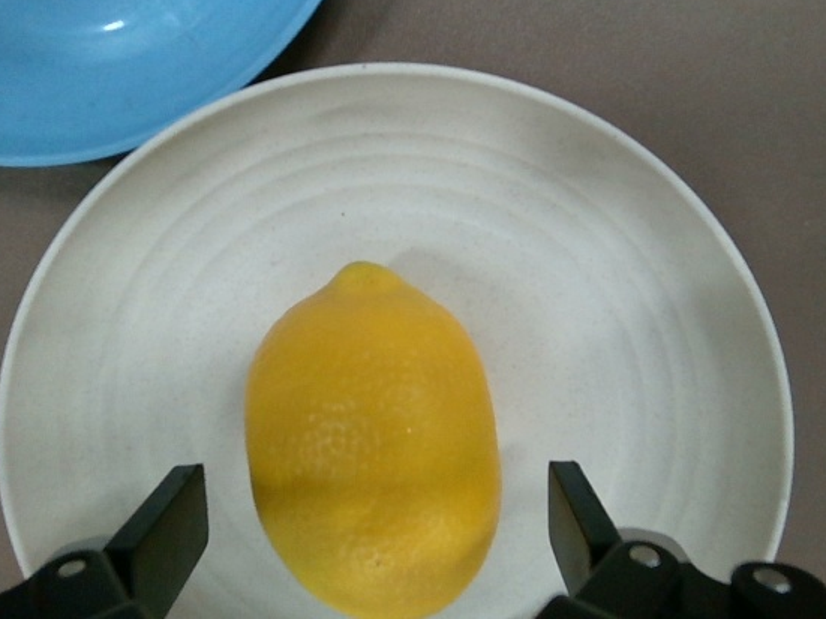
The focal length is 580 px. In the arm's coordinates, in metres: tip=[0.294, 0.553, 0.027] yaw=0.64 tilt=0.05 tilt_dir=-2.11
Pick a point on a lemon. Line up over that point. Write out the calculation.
Lemon: at (374, 450)
Spot straight below the gripper: (377, 472)
Gap right in the image ≈ 0.003 m
Gap up in the image ≈ 0.024 m
Image right, in the arm's axes = (cos(yaw), sin(yaw)) = (cos(0.64), sin(0.64)) = (0.802, 0.597)
Image up, in the arm's axes = (-sin(yaw), cos(yaw)) = (-0.597, 0.802)
Move = gap right × image right + gap up × image up = 0.003 × (0.802, 0.597) + 0.024 × (-0.597, 0.802) = (-0.012, 0.021) m
Target = tip + move = (0.294, 0.553) + (-0.012, 0.021) = (0.282, 0.574) m
Length of the move = √((-0.012)² + 0.021²) = 0.024 m
Lined up before the move (within 0.02 m)? 0.024 ≥ 0.02, so no
